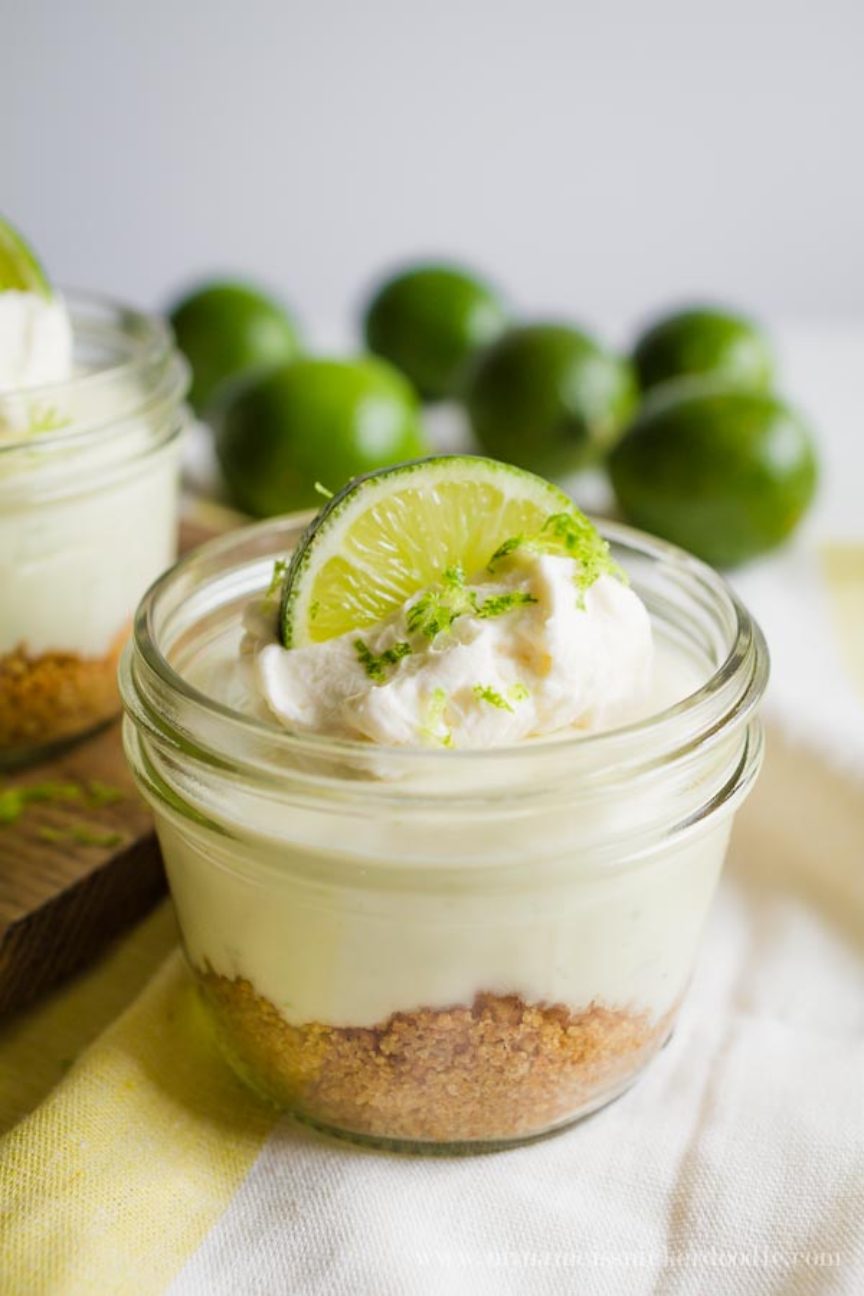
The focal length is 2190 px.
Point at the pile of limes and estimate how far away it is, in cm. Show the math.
Location: (513, 406)
Edges: (189, 359), (811, 445)
Span in pixels = √((811 - 189)² + (445 - 359)²) = 628 px
Actual span ≈ 15.0 cm
Depth = focal length · actual span / span in pixels = 2190 · 15.0 / 628 = 52.3 cm
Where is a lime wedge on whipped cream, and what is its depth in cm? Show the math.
Location: (421, 539)
Edges: (282, 588), (562, 493)
Span in pixels = √((562 - 282)² + (588 - 493)²) = 296 px
Actual span ≈ 4.3 cm
Depth = focal length · actual span / span in pixels = 2190 · 4.3 / 296 = 31.8 cm
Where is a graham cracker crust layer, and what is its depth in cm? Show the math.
Location: (435, 1063)
Edges: (228, 1050), (638, 1067)
Span in pixels = √((638 - 228)² + (1067 - 1050)²) = 410 px
Actual span ≈ 5.9 cm
Depth = focal length · actual span / span in pixels = 2190 · 5.9 / 410 = 31.5 cm
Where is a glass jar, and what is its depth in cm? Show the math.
Location: (437, 869)
Edges: (160, 838), (709, 899)
Span in pixels = √((709 - 160)² + (899 - 838)²) = 552 px
Actual span ≈ 7.7 cm
Depth = focal length · actual span / span in pixels = 2190 · 7.7 / 552 = 30.5 cm
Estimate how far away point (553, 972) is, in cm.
30.5
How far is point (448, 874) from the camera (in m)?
0.293
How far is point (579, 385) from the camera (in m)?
0.523
